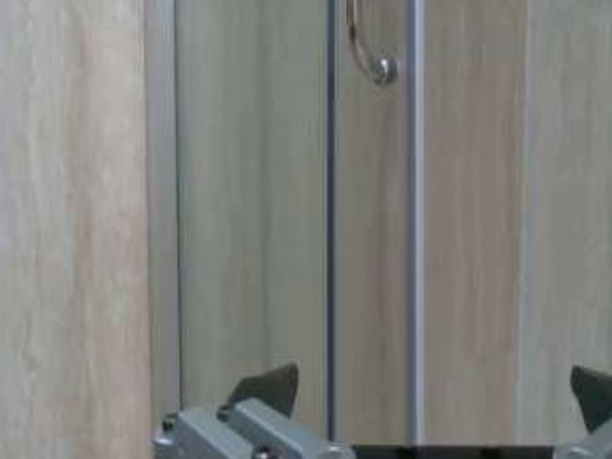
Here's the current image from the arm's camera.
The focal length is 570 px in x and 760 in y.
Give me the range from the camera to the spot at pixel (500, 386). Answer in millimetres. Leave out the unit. 1203
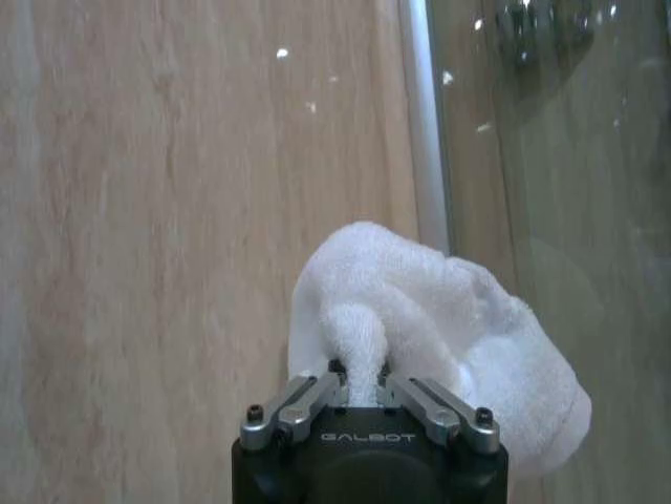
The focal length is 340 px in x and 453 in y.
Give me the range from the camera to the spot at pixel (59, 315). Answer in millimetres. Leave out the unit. 174
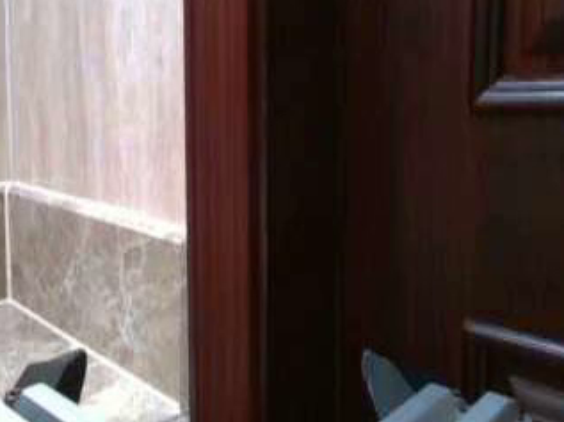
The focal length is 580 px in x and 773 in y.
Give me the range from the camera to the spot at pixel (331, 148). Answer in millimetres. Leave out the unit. 518
